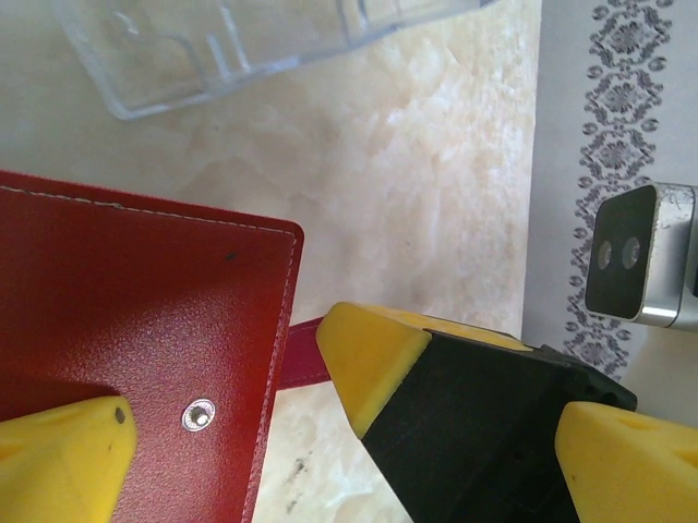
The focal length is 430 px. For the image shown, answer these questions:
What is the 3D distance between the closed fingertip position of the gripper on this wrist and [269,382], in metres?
0.034

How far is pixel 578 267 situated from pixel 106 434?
53.5cm

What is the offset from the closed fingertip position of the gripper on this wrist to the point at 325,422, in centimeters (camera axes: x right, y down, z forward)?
(-0.8, 3.8, 10.2)

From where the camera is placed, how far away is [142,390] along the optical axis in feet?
0.316

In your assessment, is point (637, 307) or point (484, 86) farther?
point (484, 86)

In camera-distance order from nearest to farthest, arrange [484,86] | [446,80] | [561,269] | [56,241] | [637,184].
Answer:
[56,241] → [446,80] → [484,86] → [637,184] → [561,269]

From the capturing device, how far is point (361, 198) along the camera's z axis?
0.659 ft

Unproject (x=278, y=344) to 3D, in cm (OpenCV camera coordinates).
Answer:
(-1.8, 2.2, 12.1)

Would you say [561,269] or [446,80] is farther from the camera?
[561,269]

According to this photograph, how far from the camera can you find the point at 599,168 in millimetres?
472

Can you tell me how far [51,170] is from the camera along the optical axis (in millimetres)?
97

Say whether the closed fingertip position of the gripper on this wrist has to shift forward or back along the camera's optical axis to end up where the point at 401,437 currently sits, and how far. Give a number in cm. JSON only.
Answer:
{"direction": "forward", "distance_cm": 2.2}

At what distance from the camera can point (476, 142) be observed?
0.313 metres

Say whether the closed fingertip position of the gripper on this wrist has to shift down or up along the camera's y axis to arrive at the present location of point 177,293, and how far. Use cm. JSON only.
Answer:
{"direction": "up", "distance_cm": 2.8}

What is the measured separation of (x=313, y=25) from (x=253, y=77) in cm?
4.0

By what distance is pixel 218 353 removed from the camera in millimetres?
108

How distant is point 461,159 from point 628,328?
0.349m

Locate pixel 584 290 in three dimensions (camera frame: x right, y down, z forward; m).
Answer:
(0.289, 0.030, 0.509)

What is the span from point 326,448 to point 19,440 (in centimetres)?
14.9

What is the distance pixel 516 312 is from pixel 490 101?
0.239 metres

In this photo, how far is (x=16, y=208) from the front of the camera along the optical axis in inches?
3.04

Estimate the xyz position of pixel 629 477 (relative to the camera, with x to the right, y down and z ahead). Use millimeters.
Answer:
(49, 36, 73)

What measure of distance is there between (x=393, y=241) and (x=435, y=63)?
0.360 feet

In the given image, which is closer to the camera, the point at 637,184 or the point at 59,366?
the point at 59,366

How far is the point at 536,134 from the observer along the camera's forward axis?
1.638 feet

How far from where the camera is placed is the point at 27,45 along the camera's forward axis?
0.299 ft

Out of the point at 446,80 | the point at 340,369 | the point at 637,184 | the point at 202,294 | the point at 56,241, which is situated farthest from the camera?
the point at 637,184
